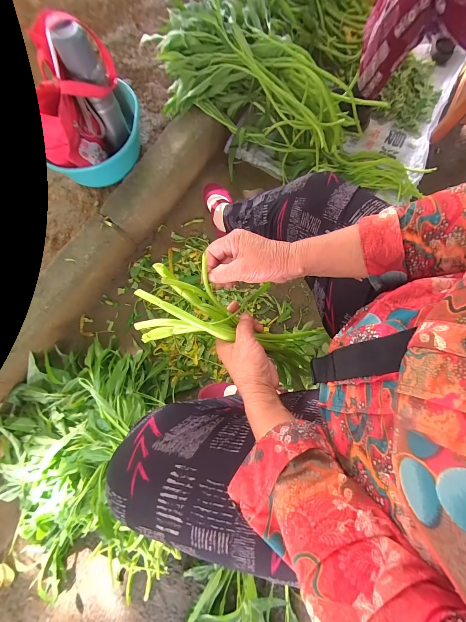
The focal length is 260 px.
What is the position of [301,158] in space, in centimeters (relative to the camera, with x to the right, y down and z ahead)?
(21.5, -48.2, 81.9)

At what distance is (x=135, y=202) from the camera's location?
2.345 feet

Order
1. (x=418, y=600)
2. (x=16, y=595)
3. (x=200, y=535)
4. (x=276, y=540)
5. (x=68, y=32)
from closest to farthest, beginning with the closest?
(x=418, y=600)
(x=276, y=540)
(x=200, y=535)
(x=68, y=32)
(x=16, y=595)

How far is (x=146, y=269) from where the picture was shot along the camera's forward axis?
802mm

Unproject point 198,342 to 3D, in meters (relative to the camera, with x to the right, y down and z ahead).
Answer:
(-0.101, 0.090, 0.746)

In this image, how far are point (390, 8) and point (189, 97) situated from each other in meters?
0.507

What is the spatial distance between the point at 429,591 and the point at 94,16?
158.9 centimetres

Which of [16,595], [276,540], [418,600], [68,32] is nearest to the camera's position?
[418,600]

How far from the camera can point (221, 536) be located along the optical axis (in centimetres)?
27.2

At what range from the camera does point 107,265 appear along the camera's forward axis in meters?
0.744

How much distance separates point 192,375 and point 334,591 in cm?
57.3

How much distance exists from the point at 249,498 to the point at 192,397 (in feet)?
1.596

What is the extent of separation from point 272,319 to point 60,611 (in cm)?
86.1

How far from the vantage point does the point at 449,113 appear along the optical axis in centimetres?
71.2

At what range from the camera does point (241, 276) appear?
31.5 cm

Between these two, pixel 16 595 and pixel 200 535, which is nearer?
pixel 200 535

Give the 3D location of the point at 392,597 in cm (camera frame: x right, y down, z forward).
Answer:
(10.3, 18.5, 16.7)

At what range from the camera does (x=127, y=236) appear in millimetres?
743

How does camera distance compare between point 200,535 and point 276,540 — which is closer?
point 276,540

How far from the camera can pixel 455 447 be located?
134mm

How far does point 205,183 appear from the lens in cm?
86.2

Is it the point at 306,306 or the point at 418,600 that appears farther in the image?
the point at 306,306

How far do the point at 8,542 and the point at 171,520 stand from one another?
0.694 meters
